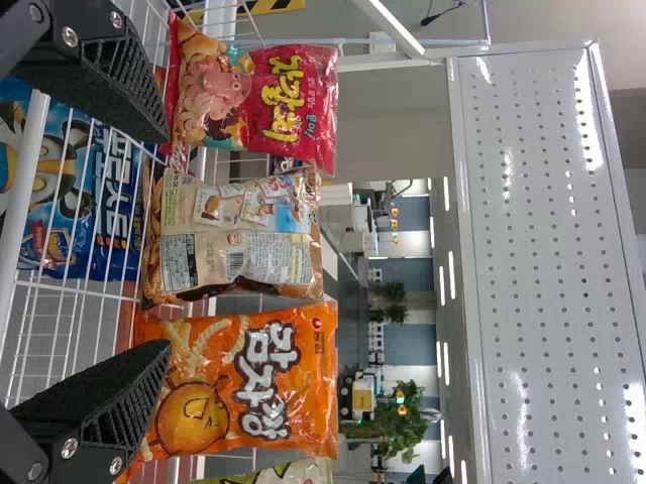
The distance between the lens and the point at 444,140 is 195.5cm.
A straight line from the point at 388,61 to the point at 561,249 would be 33.8cm long.
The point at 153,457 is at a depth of 38.6cm.
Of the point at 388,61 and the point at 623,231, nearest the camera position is the point at 623,231.
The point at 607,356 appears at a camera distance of 42.4cm.
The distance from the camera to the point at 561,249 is 47.0cm.
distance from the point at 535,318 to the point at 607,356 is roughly 7.8cm
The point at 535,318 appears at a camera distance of 45.0cm.
